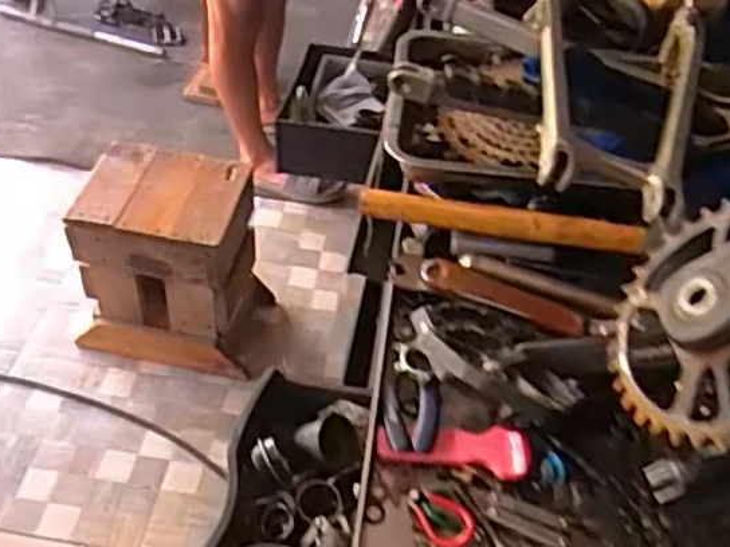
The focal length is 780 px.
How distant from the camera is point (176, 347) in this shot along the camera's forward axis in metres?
1.650

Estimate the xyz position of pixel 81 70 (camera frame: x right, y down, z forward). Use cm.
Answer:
(-90.0, -64.5, 244.0)

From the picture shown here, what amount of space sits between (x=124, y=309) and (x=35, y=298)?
0.389m

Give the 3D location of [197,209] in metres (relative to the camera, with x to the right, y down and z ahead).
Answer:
(-0.329, -0.126, 1.524)

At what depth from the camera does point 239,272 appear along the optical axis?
1523 millimetres

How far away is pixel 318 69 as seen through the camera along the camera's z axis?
154.7 centimetres

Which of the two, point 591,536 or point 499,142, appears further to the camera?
point 499,142

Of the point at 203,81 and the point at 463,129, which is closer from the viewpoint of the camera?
the point at 463,129

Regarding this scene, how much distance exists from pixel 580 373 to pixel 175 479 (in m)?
1.076

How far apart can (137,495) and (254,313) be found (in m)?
0.498

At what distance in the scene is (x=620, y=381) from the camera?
0.437 metres

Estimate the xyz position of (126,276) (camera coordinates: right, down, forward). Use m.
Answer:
(-0.467, 0.007, 1.512)

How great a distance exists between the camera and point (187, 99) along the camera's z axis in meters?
2.278

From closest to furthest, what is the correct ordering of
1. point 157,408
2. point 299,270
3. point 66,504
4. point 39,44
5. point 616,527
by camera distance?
1. point 616,527
2. point 66,504
3. point 157,408
4. point 299,270
5. point 39,44

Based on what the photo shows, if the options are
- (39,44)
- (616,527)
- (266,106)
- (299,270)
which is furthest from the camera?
(39,44)

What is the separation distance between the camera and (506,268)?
73.4cm

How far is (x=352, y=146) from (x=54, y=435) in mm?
817

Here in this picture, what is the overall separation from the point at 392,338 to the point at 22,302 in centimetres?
144.7

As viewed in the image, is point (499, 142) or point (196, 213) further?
point (196, 213)

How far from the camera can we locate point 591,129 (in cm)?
72.1

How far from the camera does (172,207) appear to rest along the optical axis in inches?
59.72

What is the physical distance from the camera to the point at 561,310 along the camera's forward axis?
0.702 meters

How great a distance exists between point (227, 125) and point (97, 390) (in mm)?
978
